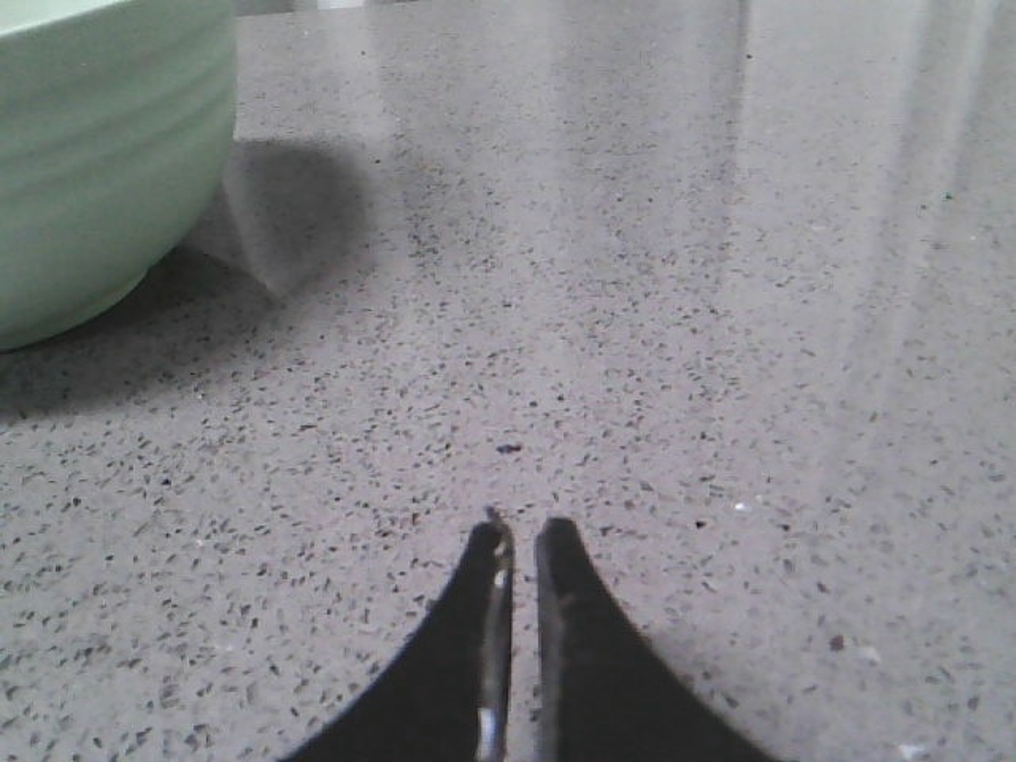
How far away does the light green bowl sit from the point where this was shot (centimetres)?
19.6 centimeters
